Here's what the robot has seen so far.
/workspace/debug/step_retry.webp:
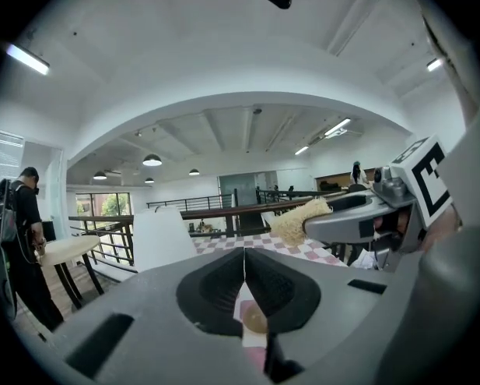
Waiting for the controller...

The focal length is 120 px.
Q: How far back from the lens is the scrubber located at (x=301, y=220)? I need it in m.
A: 0.14
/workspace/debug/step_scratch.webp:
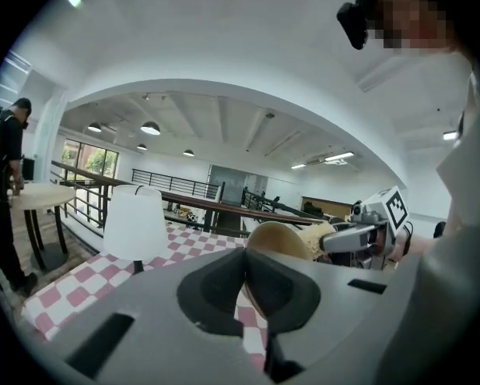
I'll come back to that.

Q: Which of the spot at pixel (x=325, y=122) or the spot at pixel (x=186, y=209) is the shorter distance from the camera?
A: spot at pixel (x=325, y=122)
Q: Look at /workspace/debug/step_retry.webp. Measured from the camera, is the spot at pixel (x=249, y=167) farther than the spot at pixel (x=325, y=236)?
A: yep
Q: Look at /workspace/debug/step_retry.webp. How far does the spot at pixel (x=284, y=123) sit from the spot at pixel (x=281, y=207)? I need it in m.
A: 3.91
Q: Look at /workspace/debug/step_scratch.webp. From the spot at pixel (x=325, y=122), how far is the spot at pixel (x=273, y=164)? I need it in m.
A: 4.67
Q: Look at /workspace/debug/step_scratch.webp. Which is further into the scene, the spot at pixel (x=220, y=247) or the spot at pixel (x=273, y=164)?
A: spot at pixel (x=273, y=164)
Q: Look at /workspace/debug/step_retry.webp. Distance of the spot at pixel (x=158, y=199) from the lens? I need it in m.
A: 5.83
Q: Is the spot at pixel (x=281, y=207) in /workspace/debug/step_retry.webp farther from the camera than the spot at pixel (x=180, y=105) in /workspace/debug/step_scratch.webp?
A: nope
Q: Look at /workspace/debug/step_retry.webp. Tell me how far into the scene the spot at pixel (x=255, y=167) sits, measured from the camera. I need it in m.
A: 5.84
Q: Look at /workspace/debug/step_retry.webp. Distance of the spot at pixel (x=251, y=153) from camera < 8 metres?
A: yep
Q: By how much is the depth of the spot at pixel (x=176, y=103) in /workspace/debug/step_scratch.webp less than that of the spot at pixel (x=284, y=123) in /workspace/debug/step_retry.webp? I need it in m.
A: 0.88
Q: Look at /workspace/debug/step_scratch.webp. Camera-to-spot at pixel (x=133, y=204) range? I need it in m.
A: 0.24
